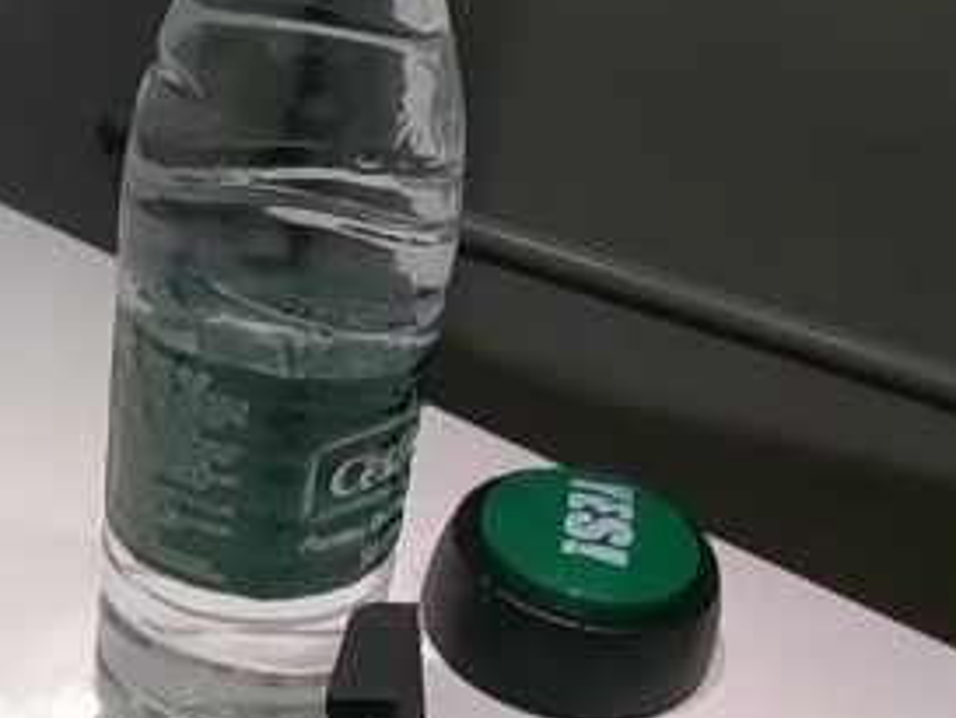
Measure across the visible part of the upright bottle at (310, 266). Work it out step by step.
Actual size ≈ 6.2 cm
Opposite edges: (116, 245), (450, 282)
Size in pixels = sqrt((450 - 116)^2 + (282 - 245)^2) = 336 px
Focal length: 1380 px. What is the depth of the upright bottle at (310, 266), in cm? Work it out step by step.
Distance = focal length * actual size / size in pixels = 1380 * 6.2 / 336 = 25.5 cm
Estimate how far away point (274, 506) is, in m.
0.273
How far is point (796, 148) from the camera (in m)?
0.838
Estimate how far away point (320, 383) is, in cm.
26.2
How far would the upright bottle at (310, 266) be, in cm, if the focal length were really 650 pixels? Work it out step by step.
Distance = focal length * actual size / size in pixels = 650 * 6.2 / 336 = 12.0 cm
